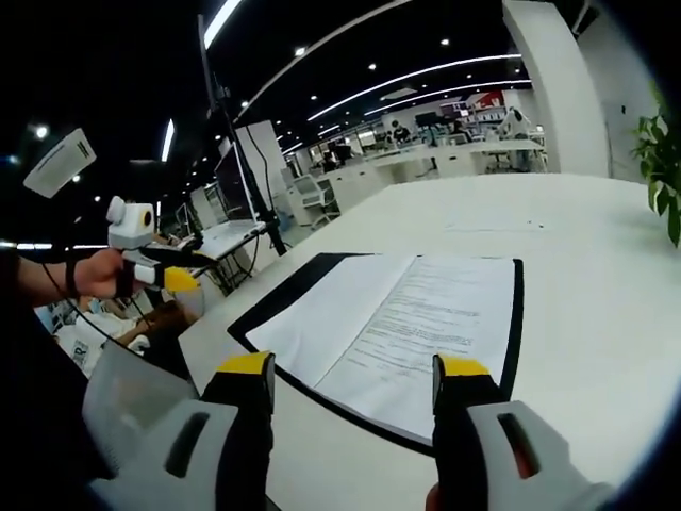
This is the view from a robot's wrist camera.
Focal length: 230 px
- Work out whether the point at column 404, row 139 or the point at column 264, row 138 is the more distant one.
(a) the point at column 264, row 138
(b) the point at column 404, row 139
- (b)
- How far is the point at column 527, row 372 located from the point at column 417, row 416?
(a) 0.12 m
(b) 0.07 m
- (a)
- Estimate how far from the lens the point at column 527, row 372 is.
(a) 0.96 m
(b) 0.52 m
(c) 0.15 m
(d) 0.28 m
- (c)
- which is deeper the point at column 394, row 80 or the point at column 417, row 416
(a) the point at column 394, row 80
(b) the point at column 417, row 416
- (a)
- Of the point at column 422, row 190 and the point at column 517, row 162, which is a longer way from the camera?
(a) the point at column 422, row 190
(b) the point at column 517, row 162
- (b)
- How far is the point at column 517, row 162 to the point at column 264, row 138?
(a) 5.26 m
(b) 2.48 m
(c) 11.16 m
- (a)
- How far from the point at column 394, row 80 is the point at column 422, row 190?
(a) 9.60 m
(b) 4.79 m
(c) 2.39 m
- (b)
